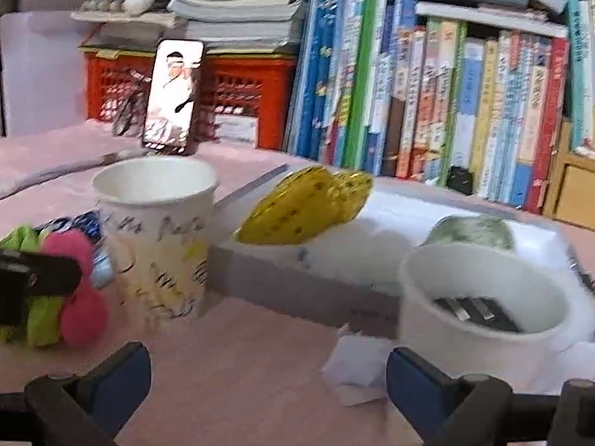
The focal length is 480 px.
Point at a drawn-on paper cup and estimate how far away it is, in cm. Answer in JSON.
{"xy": [162, 282], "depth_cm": 26.8}
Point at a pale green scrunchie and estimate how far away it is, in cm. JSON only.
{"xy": [40, 332], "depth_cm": 24.0}
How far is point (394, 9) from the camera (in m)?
0.570
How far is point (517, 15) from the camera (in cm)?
50.9
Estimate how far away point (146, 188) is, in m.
0.299
